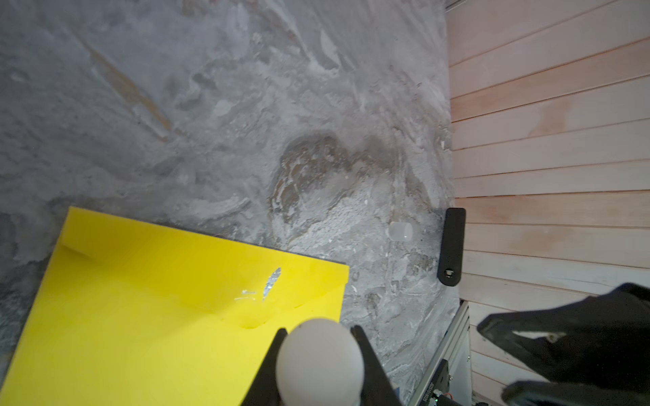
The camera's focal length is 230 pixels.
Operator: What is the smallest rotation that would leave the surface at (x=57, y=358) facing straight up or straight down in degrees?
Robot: 1
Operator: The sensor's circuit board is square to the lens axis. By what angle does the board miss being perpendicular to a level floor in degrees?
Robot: 44
